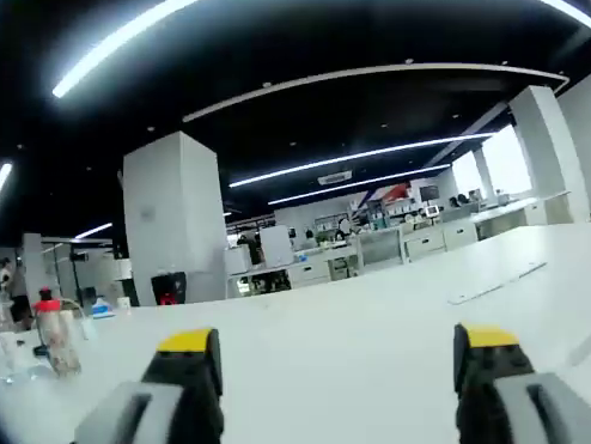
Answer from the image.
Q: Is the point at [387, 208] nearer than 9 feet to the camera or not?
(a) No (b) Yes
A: a
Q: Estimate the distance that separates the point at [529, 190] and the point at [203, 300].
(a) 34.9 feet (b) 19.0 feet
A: b
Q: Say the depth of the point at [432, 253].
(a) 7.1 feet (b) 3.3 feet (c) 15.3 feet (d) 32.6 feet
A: a
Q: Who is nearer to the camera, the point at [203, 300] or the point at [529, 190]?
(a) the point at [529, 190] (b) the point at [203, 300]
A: b
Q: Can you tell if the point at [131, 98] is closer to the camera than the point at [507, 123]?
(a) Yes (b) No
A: a
